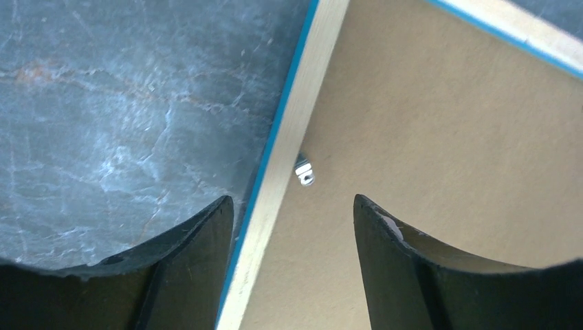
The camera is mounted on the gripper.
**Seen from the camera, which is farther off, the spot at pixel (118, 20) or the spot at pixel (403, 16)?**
The spot at pixel (403, 16).

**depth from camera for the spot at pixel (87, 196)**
About 16.3 centimetres.

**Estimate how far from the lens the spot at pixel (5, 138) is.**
About 14.6 centimetres.

